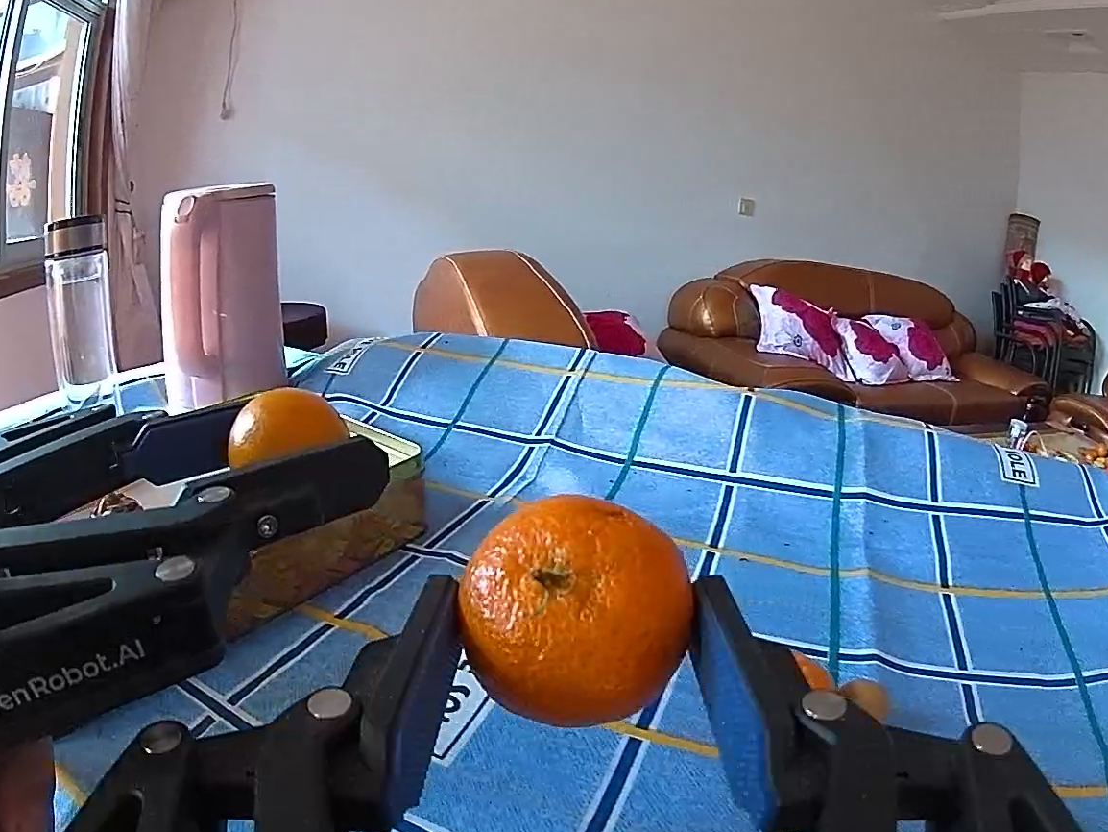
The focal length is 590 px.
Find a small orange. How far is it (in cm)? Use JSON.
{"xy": [577, 593], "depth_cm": 9.9}
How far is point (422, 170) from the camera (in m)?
2.33
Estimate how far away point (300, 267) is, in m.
2.33
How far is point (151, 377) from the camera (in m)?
0.55
